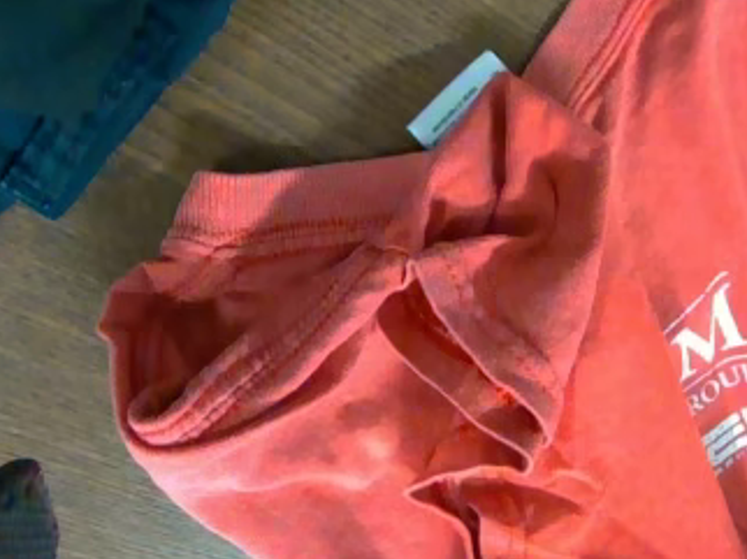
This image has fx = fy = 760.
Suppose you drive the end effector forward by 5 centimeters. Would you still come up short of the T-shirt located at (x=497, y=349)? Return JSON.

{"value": true}

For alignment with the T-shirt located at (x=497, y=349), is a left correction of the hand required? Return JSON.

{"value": false}

